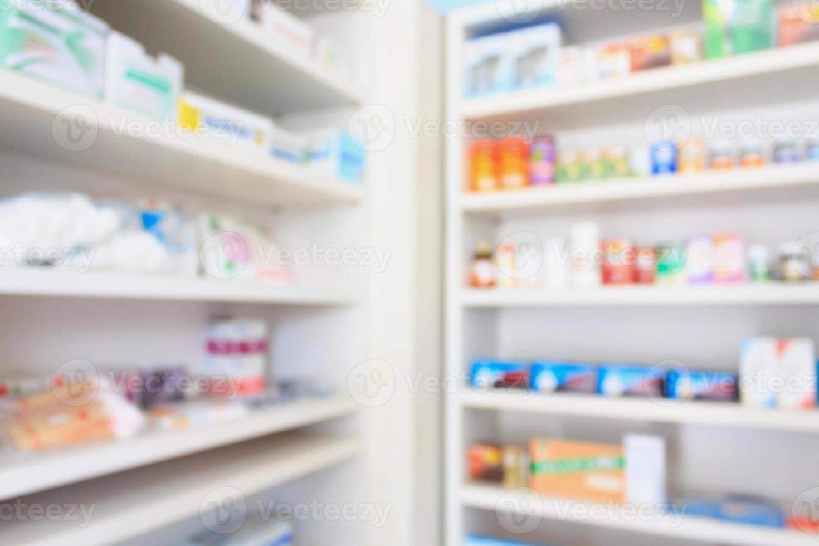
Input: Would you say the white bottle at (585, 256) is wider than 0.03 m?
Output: yes
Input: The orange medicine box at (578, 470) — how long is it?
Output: 0.15 m
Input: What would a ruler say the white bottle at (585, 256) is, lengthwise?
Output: 0.10 m
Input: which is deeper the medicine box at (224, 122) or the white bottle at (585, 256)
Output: the white bottle
